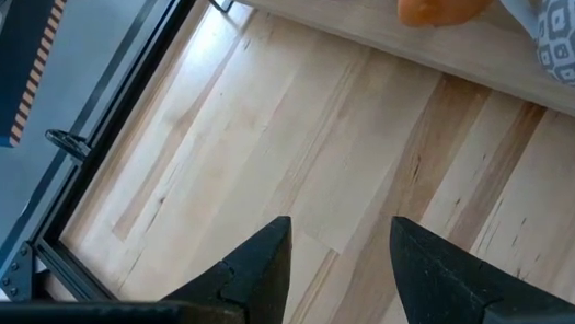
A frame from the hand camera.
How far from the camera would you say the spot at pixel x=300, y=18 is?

13.3 inches.

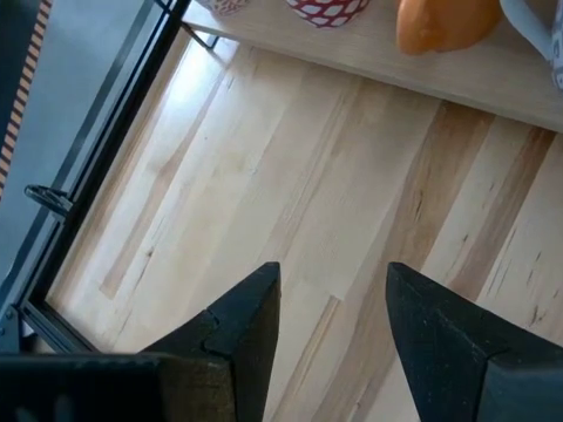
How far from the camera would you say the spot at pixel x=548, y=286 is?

9.9 inches.

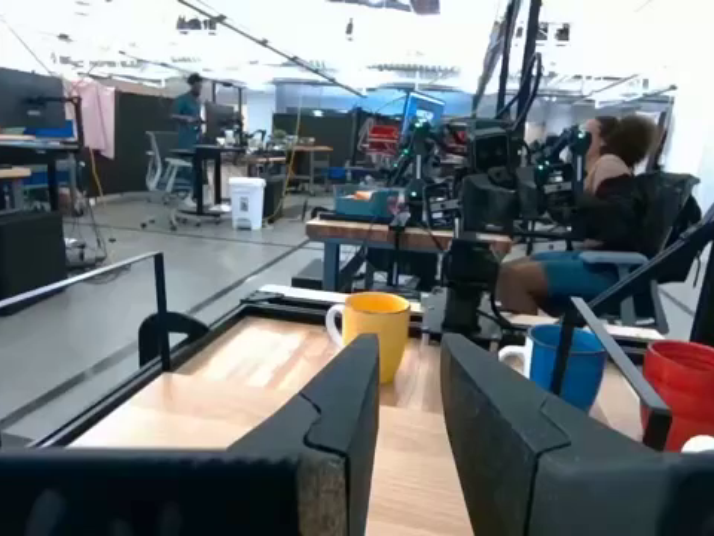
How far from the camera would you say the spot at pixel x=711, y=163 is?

140.1 inches.

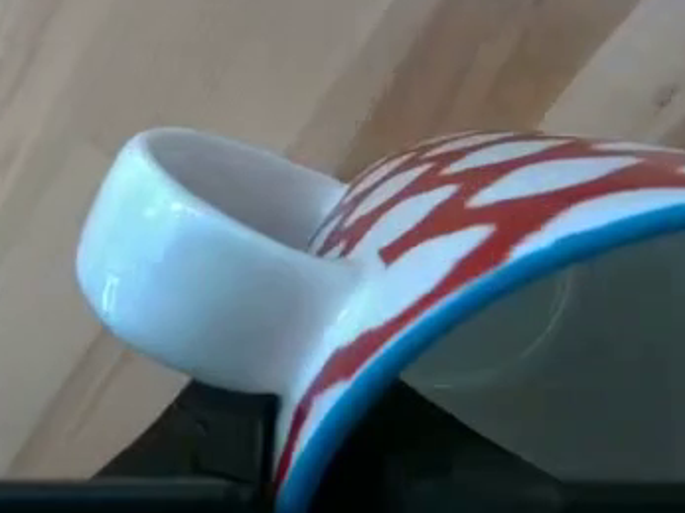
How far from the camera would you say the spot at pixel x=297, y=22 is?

5.8 inches.

